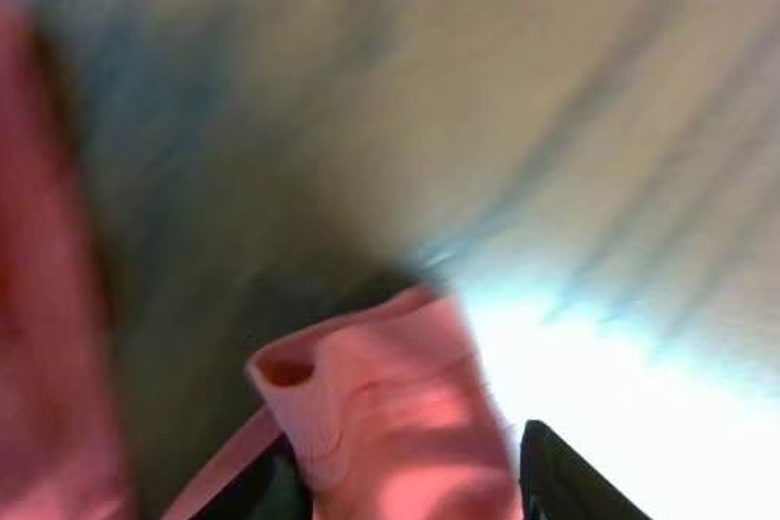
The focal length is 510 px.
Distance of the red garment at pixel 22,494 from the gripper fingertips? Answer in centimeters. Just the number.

7.2

